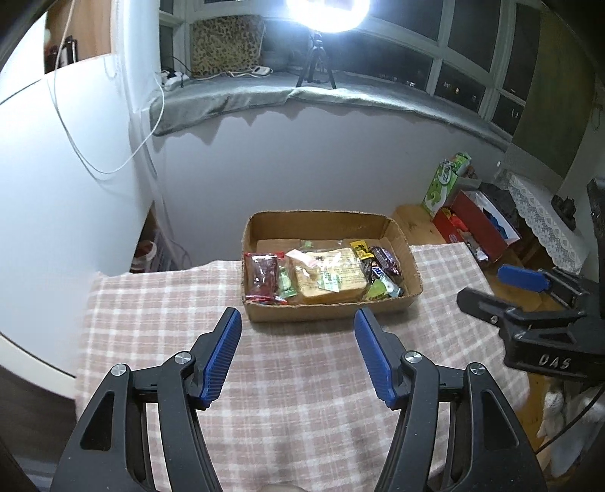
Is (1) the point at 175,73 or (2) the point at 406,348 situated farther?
(1) the point at 175,73

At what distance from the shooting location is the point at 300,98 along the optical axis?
0.55 meters

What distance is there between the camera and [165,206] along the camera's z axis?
2.384ft

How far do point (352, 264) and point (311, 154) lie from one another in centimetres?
48.1

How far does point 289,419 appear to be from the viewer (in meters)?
0.24

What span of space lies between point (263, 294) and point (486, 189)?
1.14 meters

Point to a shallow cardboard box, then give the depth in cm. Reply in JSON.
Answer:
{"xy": [329, 311], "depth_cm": 30.0}

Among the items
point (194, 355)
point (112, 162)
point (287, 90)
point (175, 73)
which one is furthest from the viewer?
point (175, 73)

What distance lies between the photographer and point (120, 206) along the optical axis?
1.514ft

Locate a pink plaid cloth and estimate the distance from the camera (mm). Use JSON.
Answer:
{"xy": [295, 379], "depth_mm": 276}

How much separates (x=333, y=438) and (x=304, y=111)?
0.74m

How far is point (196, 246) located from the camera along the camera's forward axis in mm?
909

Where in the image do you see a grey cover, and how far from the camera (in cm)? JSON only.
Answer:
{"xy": [265, 98], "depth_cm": 53.1}

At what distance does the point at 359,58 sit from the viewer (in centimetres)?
101.3

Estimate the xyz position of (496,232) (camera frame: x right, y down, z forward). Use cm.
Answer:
(73.2, -6.9, 62.5)

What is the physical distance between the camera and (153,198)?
2.248 ft

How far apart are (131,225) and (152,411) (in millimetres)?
508

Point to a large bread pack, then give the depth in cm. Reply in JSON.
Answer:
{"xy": [333, 274], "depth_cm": 33.9}

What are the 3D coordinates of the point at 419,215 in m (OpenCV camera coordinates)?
(0.537, -0.158, 0.927)

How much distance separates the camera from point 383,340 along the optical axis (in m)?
0.09

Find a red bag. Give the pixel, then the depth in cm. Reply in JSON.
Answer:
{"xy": [260, 275], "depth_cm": 30.0}

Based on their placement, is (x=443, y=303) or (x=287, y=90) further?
(x=287, y=90)
